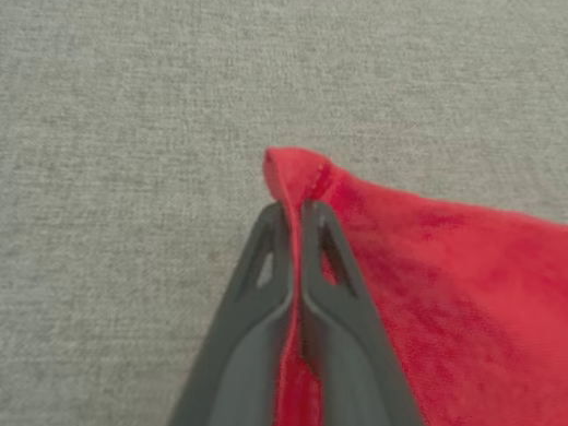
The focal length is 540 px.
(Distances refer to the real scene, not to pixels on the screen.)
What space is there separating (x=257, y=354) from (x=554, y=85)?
5.95 inches

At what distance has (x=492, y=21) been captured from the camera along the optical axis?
0.195 metres

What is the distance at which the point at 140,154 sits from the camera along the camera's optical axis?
135 mm

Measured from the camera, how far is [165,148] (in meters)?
0.137

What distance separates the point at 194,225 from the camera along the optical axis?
0.408ft

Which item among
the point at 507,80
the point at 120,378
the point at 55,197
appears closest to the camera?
the point at 120,378

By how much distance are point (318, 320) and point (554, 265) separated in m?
0.078

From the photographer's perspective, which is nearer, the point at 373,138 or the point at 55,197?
the point at 55,197

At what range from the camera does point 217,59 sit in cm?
16.0

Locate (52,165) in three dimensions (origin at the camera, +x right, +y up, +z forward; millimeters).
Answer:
(-57, 12, 129)

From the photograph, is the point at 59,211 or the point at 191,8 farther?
the point at 191,8

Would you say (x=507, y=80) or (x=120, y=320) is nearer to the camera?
(x=120, y=320)

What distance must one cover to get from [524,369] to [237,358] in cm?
7.1

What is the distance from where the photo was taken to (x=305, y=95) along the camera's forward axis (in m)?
0.155

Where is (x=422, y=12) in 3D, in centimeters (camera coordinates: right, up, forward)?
(5.2, 7.4, 19.2)

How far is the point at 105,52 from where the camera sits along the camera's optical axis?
0.156m

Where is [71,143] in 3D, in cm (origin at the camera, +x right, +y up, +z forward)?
(-5.4, 1.8, 13.4)

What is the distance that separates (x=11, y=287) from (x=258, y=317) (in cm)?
6.3

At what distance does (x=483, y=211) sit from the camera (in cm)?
13.0

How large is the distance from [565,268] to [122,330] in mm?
103

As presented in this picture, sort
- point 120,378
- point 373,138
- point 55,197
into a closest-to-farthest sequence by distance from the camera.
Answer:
point 120,378, point 55,197, point 373,138

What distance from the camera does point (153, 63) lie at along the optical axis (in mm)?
155

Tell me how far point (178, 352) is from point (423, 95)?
0.106 metres
